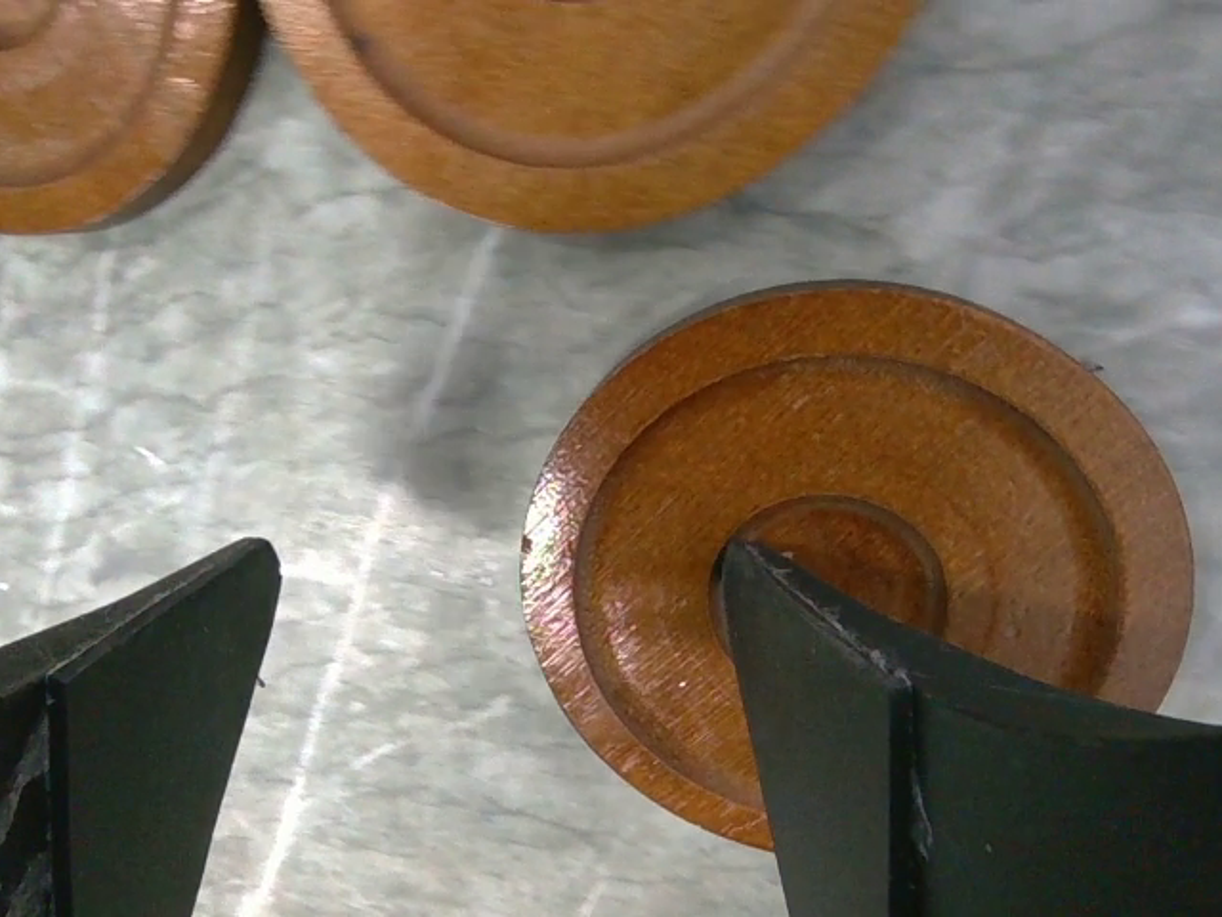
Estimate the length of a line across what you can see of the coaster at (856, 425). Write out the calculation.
Real size ≈ 10.5 cm
Edge pixels: (537, 650), (1143, 431)
Size in pixels = √((1143 − 537)² + (650 − 431)²) = 644 px
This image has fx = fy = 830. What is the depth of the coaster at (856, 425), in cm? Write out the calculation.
Depth = focal length × real size ÷ size in pixels = 830 × 10.5 ÷ 644 = 13.5 cm
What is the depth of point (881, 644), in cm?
9.3
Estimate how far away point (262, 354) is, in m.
0.169
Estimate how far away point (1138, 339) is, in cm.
12.9
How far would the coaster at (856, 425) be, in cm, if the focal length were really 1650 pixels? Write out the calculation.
Depth = focal length × real size ÷ size in pixels = 1650 × 10.5 ÷ 644 = 26.9 cm
